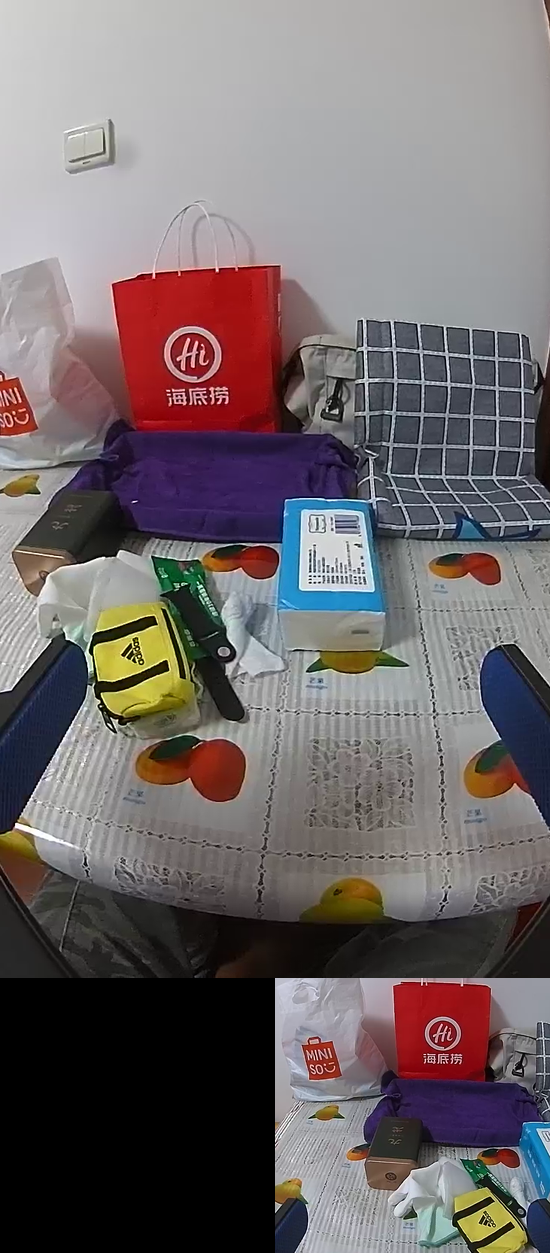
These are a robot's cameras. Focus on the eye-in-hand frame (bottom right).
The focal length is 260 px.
To grasp the dark tea box @ (395,1154), the gripper must open about 78 mm.
The estimated length of the dark tea box @ (395,1154) is 130 mm.
Seen from the camera, the green packet @ (476,1171) lies at a depth of 424 mm.
